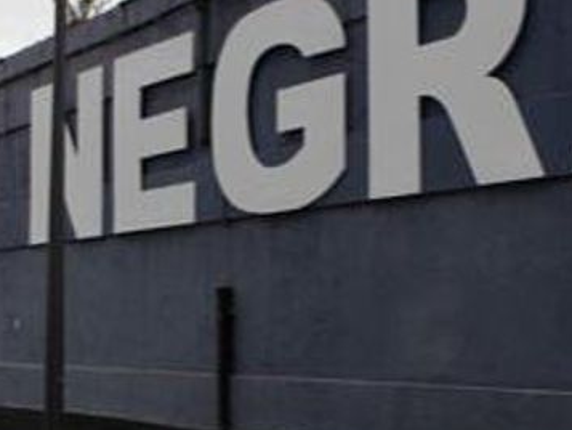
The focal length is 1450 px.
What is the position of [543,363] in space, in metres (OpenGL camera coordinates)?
(1.70, -0.98, -9.53)

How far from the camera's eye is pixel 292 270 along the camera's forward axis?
12314mm

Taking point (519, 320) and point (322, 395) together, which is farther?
point (322, 395)

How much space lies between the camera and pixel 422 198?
10744 millimetres

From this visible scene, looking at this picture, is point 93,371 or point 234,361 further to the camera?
point 93,371

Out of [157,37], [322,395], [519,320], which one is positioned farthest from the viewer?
[157,37]

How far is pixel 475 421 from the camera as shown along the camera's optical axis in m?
10.1

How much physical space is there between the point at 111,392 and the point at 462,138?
20.6 ft

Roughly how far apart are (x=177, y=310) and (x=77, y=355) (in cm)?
242

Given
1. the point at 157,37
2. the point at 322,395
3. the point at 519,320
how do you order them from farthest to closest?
the point at 157,37 → the point at 322,395 → the point at 519,320

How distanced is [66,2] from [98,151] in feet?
17.5

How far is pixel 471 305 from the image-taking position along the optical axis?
10.2m

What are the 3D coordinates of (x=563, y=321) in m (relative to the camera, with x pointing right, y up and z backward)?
(1.80, -0.69, -9.39)

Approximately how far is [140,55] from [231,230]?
101 inches

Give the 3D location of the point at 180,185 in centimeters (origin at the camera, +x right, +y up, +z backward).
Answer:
(-102, 29, -1400)

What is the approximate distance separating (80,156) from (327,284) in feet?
16.5

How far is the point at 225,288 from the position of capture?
13220mm

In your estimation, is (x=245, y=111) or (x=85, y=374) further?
(x=85, y=374)

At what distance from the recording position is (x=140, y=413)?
14.6 metres

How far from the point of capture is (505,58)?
32.5 ft

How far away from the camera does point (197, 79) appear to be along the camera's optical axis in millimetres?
13763

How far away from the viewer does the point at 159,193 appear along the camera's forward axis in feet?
47.0

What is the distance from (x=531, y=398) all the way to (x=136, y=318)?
616cm
